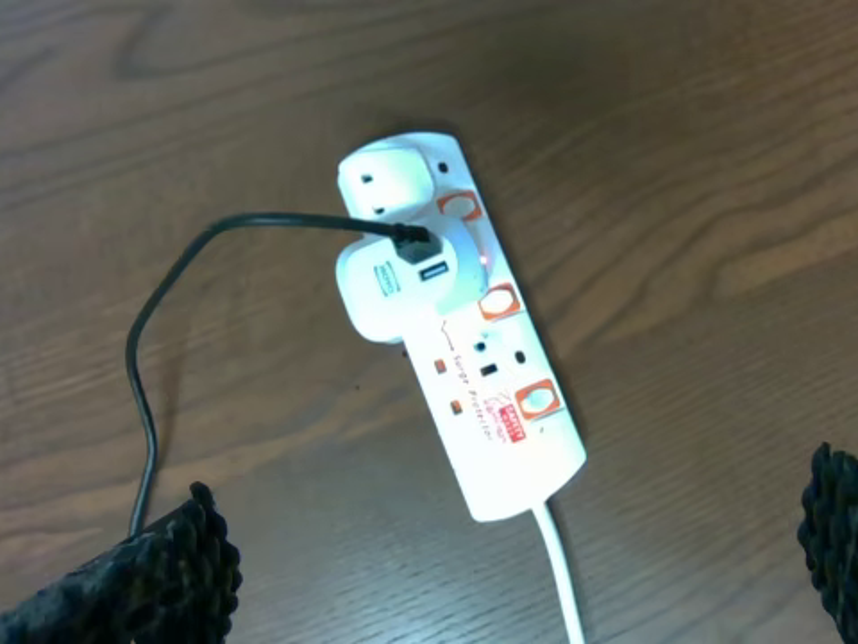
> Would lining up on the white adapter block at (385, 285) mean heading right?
No
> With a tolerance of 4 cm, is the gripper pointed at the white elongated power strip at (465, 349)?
No
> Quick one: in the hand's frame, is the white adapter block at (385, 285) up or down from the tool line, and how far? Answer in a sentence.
For the arm to point straight at the white adapter block at (385, 285), its up/down shift in the gripper's own frame is 2.7 cm down.
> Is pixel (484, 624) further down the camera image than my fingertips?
Yes.
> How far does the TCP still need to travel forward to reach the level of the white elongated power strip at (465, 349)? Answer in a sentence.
Moving straight along its axis, the tool tip reaches the level of the white elongated power strip at (465, 349) after 19.4 cm.
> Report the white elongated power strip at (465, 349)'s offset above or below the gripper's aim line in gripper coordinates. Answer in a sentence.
For the arm to point straight at the white elongated power strip at (465, 349), its up/down shift in the gripper frame is 6.7 cm down.
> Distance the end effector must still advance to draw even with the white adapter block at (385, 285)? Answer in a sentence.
Counting only the direction the gripper points, the white adapter block at (385, 285) is ahead of the jaw tips by 18.2 cm.
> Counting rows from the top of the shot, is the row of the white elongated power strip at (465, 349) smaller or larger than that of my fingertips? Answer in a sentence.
The row number is smaller for the white elongated power strip at (465, 349).
